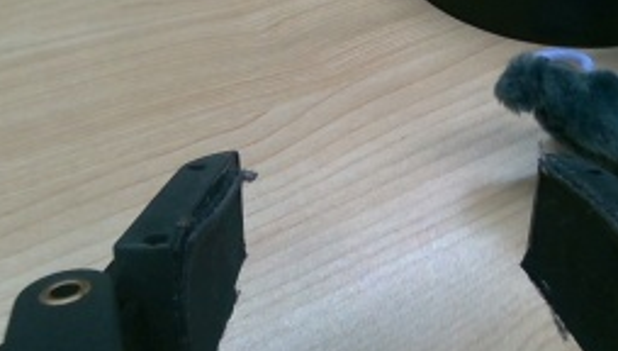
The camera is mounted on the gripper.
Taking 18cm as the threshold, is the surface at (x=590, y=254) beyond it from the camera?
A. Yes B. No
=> B
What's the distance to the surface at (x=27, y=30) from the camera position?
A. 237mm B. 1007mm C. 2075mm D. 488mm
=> A
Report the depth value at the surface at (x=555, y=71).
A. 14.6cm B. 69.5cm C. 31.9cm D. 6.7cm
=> A
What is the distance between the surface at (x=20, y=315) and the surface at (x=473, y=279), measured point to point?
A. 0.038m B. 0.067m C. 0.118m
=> C
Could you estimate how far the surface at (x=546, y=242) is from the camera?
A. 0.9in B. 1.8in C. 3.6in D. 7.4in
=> C
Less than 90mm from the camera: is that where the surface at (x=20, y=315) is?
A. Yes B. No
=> A
